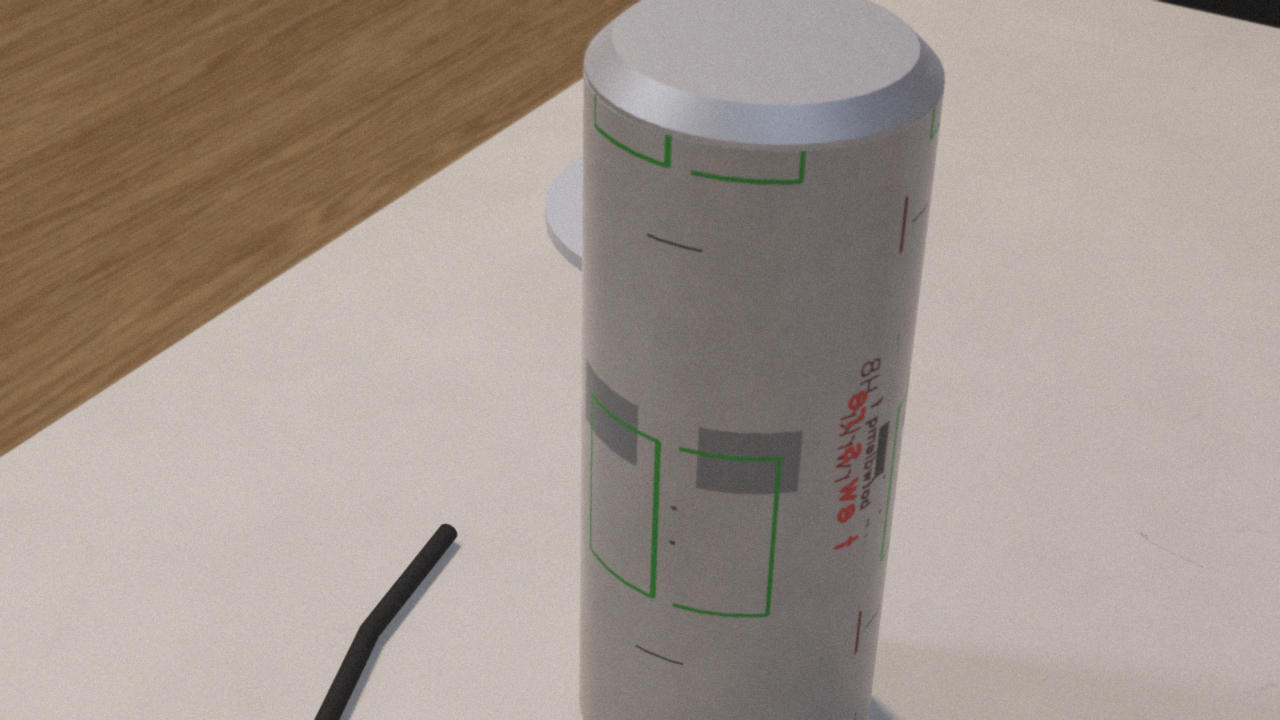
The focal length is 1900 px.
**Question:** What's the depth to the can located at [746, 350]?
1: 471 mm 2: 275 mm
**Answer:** 2

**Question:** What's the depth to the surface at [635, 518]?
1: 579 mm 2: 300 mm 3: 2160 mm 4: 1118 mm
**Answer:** 2

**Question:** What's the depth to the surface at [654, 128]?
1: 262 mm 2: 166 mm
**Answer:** 1

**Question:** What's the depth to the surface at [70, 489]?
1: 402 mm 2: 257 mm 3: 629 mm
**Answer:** 1

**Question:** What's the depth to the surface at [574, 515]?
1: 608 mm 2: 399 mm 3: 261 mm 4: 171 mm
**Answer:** 2

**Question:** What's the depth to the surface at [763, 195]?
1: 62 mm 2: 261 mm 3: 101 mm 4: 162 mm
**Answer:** 2

